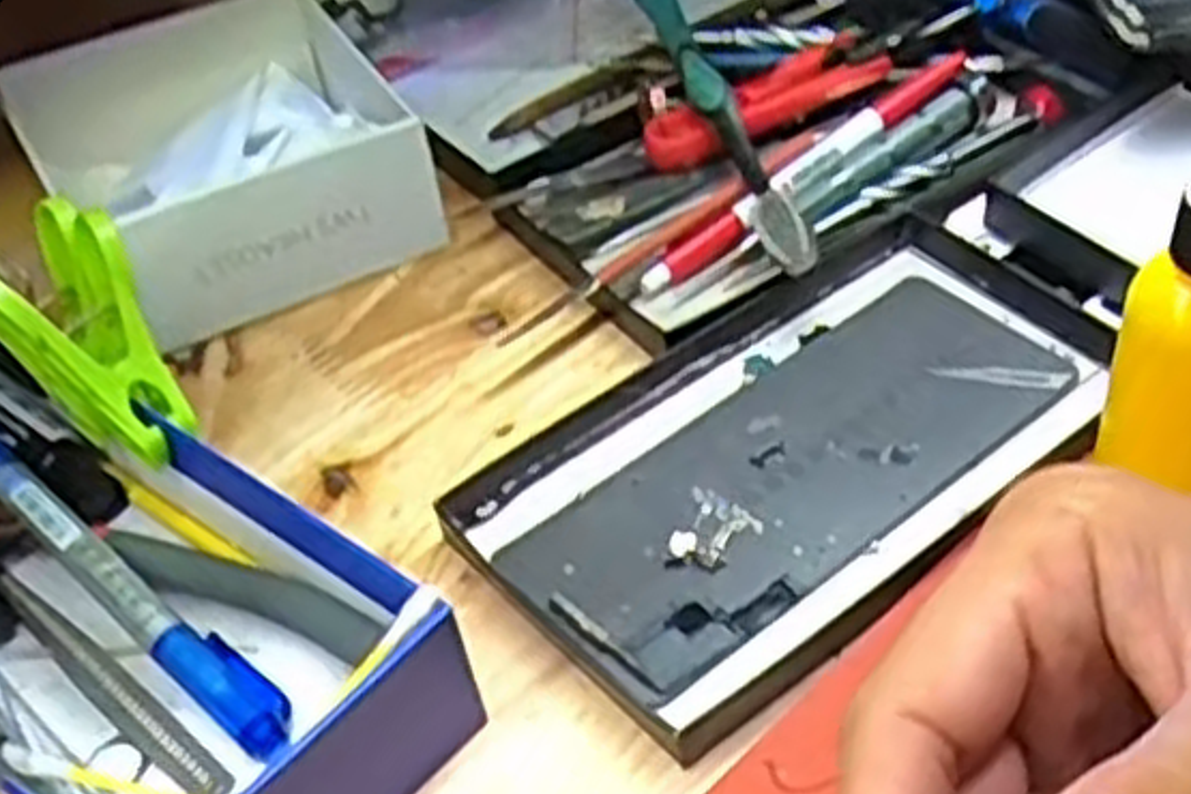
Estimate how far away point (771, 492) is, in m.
0.364
